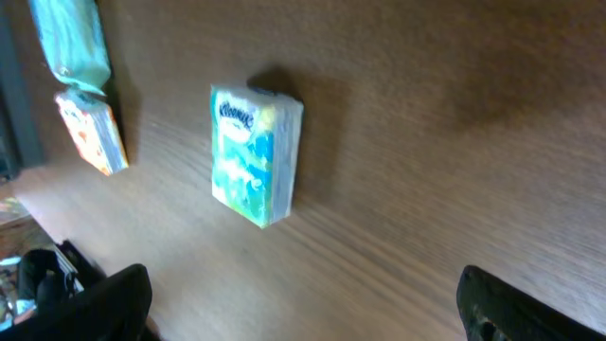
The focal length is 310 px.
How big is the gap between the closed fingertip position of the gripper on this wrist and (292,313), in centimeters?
15.8

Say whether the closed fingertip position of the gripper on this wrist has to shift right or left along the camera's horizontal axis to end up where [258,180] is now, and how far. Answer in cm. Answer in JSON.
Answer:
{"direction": "left", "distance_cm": 2.3}

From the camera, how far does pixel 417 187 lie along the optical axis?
0.485 ft

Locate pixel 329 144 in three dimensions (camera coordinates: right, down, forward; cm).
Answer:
(1.6, -1.4, 17.1)

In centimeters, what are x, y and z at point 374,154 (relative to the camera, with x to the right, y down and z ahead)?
(3.8, -0.7, 15.6)

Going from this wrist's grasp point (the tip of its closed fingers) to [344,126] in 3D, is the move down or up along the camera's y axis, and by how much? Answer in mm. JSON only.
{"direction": "up", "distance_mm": 58}

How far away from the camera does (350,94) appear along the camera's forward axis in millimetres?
154

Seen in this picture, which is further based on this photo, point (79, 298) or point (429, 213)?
point (429, 213)

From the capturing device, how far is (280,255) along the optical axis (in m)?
0.222

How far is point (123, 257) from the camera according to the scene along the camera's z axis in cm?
42.0

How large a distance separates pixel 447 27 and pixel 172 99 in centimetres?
20.3

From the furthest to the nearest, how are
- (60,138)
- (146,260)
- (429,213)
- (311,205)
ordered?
1. (60,138)
2. (146,260)
3. (311,205)
4. (429,213)

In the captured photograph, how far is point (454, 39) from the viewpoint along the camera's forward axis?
12.2cm

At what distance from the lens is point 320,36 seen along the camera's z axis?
0.155 metres

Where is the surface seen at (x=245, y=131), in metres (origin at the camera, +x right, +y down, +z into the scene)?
(-0.029, -0.021, 0.165)

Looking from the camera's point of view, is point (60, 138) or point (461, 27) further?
point (60, 138)

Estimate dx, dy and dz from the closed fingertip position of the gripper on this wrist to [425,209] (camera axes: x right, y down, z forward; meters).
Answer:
(0.061, -0.015, 0.054)

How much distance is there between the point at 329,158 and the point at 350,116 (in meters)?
0.028

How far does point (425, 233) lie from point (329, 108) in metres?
0.080

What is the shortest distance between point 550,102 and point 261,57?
0.458 ft

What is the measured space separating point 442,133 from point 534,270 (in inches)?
2.72

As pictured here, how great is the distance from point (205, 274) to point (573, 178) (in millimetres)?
284

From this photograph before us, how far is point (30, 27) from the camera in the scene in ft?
1.242

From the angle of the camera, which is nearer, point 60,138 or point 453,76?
point 453,76

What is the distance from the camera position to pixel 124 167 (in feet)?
1.066

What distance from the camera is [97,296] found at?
0.238 feet

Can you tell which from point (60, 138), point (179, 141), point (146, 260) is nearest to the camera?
point (179, 141)
